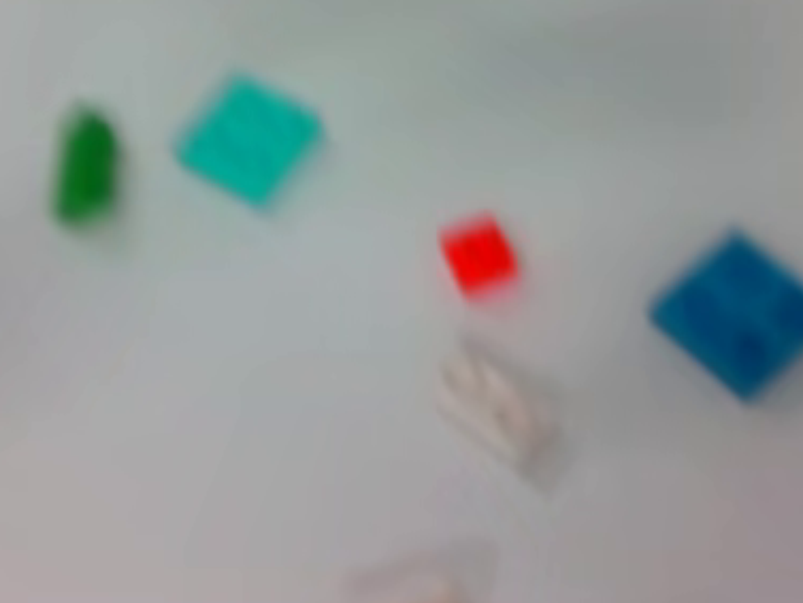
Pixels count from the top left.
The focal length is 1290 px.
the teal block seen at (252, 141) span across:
3 centimeters
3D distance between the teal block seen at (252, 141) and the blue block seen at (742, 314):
14 centimeters
